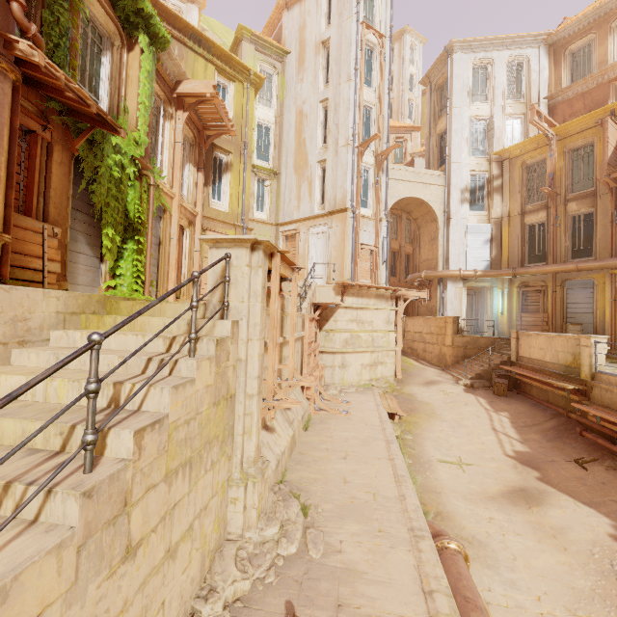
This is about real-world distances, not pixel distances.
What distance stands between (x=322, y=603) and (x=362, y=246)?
16.5 m

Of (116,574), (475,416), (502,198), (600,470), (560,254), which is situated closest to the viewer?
(116,574)

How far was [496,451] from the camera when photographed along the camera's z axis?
398 inches

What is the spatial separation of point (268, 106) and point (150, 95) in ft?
46.1

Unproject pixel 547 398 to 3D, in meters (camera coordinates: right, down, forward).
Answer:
(9.55, 3.61, 12.35)

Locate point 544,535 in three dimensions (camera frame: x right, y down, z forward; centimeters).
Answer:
(523, 503, 684)

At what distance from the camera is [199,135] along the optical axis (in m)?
14.7

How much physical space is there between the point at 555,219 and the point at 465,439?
15.1 metres

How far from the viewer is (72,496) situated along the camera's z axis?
1982 millimetres

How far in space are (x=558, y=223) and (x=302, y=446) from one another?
1991 centimetres

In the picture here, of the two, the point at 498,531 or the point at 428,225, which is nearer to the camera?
the point at 498,531

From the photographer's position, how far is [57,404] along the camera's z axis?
306cm

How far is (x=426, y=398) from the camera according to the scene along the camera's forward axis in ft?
47.5

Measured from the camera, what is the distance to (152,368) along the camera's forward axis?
3.48 metres

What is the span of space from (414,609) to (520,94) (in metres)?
28.7

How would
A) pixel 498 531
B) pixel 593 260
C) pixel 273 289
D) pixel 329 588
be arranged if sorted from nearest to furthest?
1. pixel 329 588
2. pixel 273 289
3. pixel 498 531
4. pixel 593 260

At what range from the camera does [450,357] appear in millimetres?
19328

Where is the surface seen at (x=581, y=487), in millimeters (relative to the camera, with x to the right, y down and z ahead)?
(7198, 4710, 8125)

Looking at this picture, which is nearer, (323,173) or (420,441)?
(420,441)

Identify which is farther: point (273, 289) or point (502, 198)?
point (502, 198)

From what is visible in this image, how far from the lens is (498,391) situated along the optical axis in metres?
14.1

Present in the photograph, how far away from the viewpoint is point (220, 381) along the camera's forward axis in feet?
13.3

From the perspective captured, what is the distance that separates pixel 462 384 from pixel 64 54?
1838cm
